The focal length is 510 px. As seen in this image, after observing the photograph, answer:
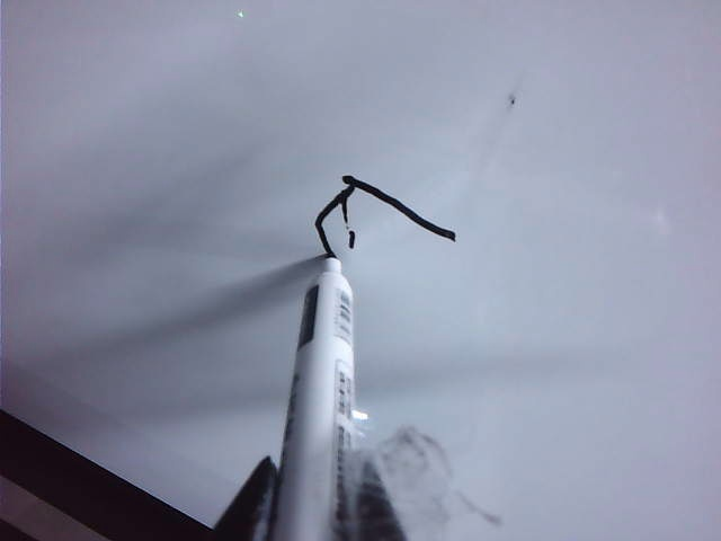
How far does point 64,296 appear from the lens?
0.267m

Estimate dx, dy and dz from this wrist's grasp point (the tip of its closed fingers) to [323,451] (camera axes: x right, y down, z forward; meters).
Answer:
(0.001, -0.002, 0.002)

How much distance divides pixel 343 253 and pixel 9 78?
14.6cm

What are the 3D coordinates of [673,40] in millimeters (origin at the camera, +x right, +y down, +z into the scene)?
(70, -52, 116)

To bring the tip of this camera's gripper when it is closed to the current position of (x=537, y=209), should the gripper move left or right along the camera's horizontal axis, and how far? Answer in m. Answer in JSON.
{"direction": "right", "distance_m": 0.058}

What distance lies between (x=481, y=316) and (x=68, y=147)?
0.570 ft

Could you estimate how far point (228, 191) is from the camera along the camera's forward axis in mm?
188

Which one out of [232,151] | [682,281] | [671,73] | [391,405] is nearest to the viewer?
[671,73]

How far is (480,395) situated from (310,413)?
0.108 m

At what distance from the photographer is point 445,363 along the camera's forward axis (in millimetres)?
196

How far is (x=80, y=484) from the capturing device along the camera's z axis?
1.246 feet

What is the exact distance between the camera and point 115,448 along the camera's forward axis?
35.4 centimetres

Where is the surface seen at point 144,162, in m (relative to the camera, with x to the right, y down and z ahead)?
(-0.084, -0.040, 0.195)

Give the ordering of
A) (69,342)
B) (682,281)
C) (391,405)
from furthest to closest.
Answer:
(69,342) > (391,405) > (682,281)

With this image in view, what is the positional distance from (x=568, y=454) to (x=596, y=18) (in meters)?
0.154

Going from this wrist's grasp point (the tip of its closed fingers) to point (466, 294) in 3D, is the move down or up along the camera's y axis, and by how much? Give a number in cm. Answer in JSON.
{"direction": "up", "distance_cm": 2.8}

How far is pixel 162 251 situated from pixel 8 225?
0.313ft

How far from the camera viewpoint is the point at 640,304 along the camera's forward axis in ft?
0.503

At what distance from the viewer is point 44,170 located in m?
0.218

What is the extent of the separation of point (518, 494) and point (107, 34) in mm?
237

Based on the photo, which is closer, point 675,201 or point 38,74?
point 675,201

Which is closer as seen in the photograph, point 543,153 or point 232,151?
point 543,153

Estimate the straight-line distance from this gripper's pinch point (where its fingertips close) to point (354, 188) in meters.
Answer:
0.096

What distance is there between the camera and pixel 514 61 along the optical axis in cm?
13.0

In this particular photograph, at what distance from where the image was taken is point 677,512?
0.194m

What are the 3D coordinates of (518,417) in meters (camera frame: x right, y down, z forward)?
(0.058, 0.057, 0.197)

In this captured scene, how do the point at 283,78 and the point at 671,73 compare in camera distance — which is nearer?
the point at 671,73
